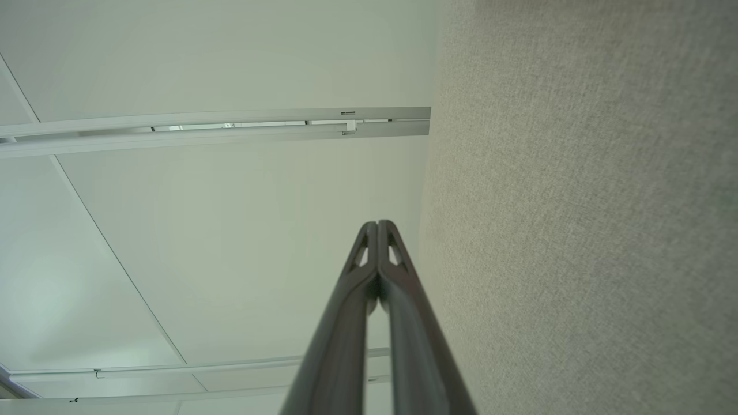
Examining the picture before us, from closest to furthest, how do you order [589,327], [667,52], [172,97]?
[667,52]
[589,327]
[172,97]

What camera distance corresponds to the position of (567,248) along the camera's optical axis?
0.170 meters

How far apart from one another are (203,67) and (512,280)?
656mm

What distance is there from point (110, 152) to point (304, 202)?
0.457 m

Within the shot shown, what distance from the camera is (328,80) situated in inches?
23.73

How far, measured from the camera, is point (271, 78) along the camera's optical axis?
588 mm

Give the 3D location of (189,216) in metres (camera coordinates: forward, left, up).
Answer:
(0.739, 0.466, -0.028)

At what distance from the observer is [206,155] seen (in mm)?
667

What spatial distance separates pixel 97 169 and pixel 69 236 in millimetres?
233

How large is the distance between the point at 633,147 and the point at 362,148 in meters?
0.593

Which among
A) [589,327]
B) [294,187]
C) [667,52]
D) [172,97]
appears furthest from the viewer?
[294,187]

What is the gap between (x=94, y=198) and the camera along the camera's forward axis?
0.686m

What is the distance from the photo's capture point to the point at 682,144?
0.108 m

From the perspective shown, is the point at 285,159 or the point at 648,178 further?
the point at 285,159

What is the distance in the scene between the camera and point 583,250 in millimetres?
159

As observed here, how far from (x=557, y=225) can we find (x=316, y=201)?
0.629m

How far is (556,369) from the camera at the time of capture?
18.2cm

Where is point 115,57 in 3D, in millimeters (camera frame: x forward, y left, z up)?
(539, 501, 294)

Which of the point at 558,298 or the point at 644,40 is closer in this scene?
the point at 644,40

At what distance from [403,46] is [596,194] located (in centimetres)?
55.4

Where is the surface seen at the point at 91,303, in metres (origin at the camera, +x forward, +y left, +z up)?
(0.841, 0.853, -0.304)

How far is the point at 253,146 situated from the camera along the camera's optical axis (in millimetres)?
668

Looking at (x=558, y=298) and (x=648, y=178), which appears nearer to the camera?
(x=648, y=178)
